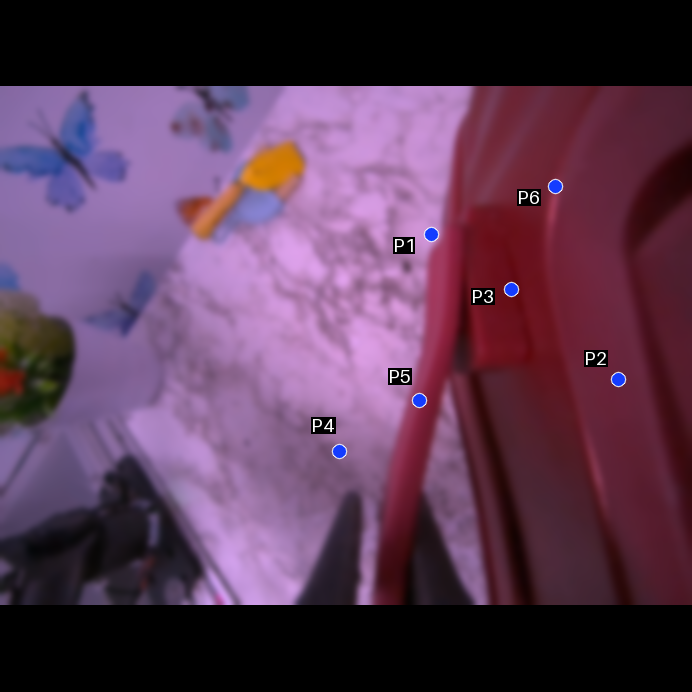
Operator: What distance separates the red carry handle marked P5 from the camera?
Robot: From where the picture was taken, the red carry handle marked P5 is about 61 millimeters away.
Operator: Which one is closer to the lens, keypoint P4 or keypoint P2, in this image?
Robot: Between keypoint P2 and keypoint P4, the nearer to the camera turns out to be keypoint P2.
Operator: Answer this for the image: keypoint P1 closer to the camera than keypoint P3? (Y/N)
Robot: N
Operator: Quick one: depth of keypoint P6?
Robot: By my estimate, keypoint P6 is 58 millimeters from the camera.
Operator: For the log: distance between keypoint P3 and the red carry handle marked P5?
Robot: Measured point to point, keypoint P3 and the red carry handle marked P5 are 32 millimeters apart.
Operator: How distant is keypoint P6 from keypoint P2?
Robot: The real-world distance between keypoint P2 and keypoint P6 is approximately 38 millimeters.
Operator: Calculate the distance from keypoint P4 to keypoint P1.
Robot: In the real scene, keypoint P4 and keypoint P1 are separated by 256 millimeters, point to point.
